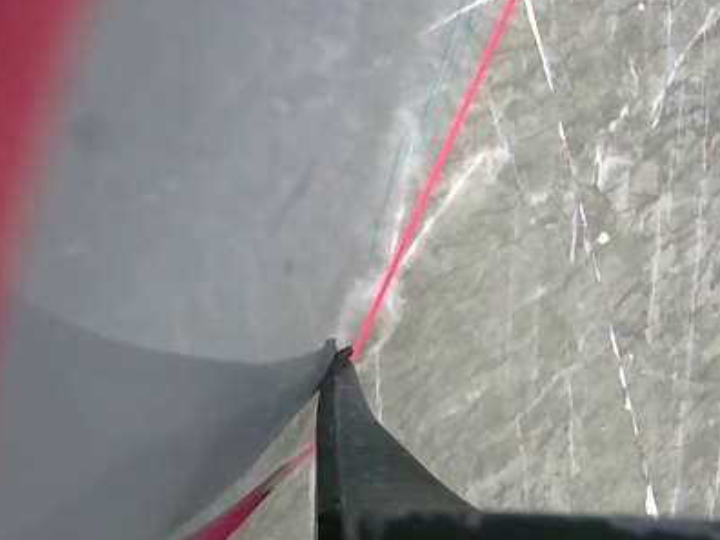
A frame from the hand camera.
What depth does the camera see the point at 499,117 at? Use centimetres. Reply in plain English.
33.6 cm from the camera.
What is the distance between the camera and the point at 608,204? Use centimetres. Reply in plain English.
Roughly 36.2 cm.
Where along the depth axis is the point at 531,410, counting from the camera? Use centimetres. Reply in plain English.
Around 34.0 cm.
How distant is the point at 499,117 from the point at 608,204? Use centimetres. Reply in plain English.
About 7.5 cm, straight-line.
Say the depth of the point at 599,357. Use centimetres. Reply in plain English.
Its depth is about 35.8 cm.
